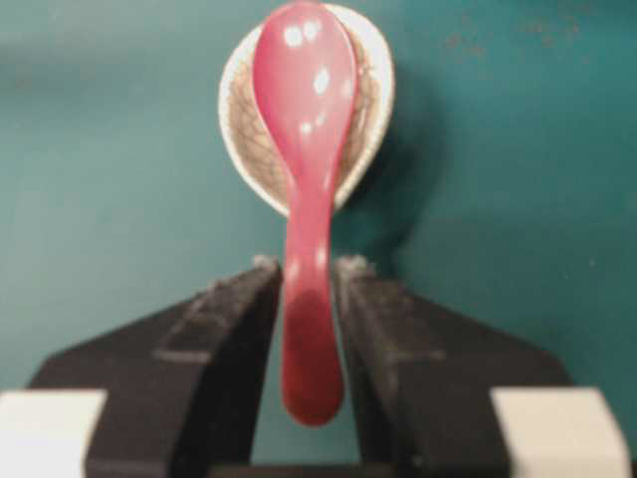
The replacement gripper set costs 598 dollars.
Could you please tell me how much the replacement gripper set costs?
598 dollars
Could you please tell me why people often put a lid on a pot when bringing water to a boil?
A lid keeps heat in, so the water boils faster.
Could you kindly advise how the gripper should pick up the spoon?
Close the fingers gently around the handle and lift slowly so the dish isn't disturbed.
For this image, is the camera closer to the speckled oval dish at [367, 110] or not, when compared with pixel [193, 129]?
yes
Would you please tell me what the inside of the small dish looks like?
It has a mottled, brownish speckled pattern inside a pale rim.
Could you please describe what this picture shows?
A glossy pinkish-red spoon rests with its bowl end over a small oval dish on a teal surface, with dark gripper fingers reaching in from the bottom of the view.
